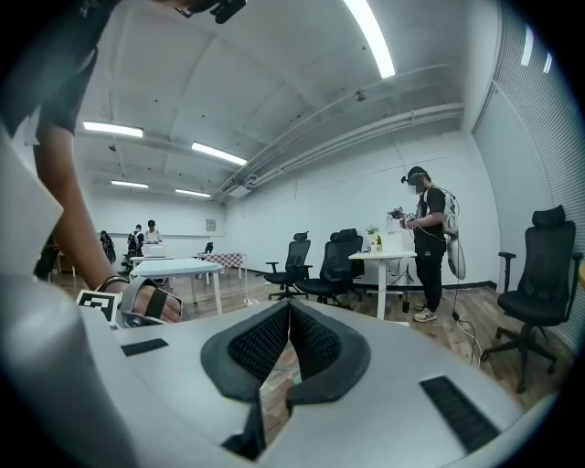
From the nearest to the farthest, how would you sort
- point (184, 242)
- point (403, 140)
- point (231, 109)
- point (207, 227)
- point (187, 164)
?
point (403, 140) → point (231, 109) → point (187, 164) → point (184, 242) → point (207, 227)

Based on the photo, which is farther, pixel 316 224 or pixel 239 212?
pixel 239 212

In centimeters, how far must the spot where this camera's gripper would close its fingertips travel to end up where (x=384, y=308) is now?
148.8

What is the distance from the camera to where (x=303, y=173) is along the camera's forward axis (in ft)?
10.818

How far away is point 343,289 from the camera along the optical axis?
4.295ft

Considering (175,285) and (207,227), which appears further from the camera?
(207,227)

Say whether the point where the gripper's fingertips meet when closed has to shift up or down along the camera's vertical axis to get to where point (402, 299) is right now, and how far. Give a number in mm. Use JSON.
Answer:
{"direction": "down", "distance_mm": 916}

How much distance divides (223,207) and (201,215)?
3.402ft

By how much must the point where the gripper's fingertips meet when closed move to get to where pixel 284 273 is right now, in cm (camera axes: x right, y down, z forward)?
(-9.7, 62.8, 207.6)

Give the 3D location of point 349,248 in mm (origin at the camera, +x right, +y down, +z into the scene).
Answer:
(751, 212, 1696)

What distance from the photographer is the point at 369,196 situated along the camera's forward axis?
228.7cm

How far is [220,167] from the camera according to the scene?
3821 millimetres

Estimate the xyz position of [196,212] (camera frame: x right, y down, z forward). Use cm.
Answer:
(-382.5, -77.9, 498.5)

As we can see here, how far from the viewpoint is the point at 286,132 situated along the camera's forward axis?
2.250 metres

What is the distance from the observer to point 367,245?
228.1cm

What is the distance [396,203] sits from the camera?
198.4 cm

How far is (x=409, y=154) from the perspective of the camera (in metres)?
1.791

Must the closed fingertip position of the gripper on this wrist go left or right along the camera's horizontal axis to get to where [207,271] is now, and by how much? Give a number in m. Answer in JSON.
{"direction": "left", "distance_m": 0.793}

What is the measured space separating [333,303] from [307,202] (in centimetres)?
219.4

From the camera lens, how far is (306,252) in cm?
213.2

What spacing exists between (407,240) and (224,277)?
4407 mm

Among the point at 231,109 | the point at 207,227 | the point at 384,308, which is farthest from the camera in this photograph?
the point at 207,227

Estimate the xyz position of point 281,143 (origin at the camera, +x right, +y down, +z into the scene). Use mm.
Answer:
(-260, -2269, 3231)

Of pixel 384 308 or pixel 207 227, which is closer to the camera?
pixel 384 308

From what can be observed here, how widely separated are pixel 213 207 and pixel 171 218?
1.777 meters

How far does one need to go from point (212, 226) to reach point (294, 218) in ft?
13.058

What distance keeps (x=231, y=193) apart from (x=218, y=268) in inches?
153.58
